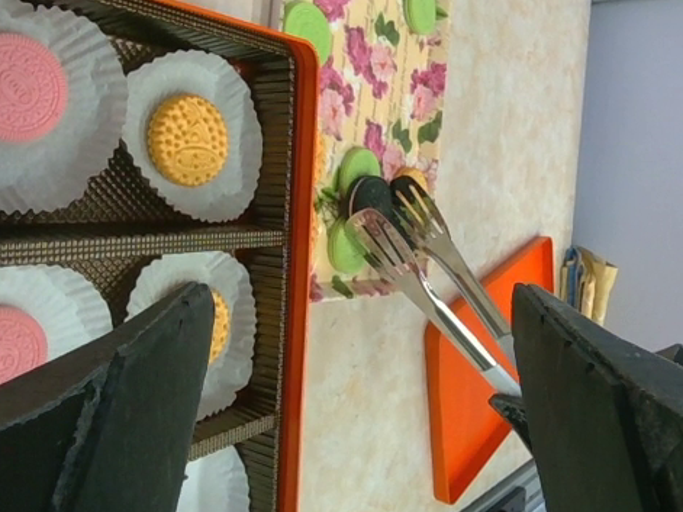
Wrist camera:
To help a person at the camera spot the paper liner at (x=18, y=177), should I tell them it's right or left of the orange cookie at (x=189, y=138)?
left
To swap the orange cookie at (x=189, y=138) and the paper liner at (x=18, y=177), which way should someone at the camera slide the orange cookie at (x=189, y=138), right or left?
left
